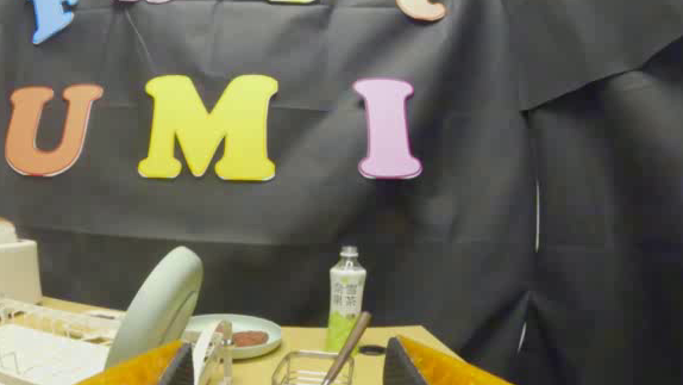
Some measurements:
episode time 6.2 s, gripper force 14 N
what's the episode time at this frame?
The episode time is 6.2 s.
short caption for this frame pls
Tabletop with dishes below colorful letters
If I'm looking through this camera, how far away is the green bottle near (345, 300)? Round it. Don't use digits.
sixty-one centimetres
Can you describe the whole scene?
A light wooden table holds a dish rack, plates, a bottle and a small wire basket with a long handle sticking out. Behind it hangs dark fabric with colorful letters on it. Two orange gripper fingers show at the bottom edge.
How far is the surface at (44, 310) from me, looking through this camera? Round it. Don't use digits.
forty-three centimetres
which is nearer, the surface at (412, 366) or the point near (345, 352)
the surface at (412, 366)
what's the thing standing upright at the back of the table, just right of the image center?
It's a clear plastic drink bottle with a white and green label.
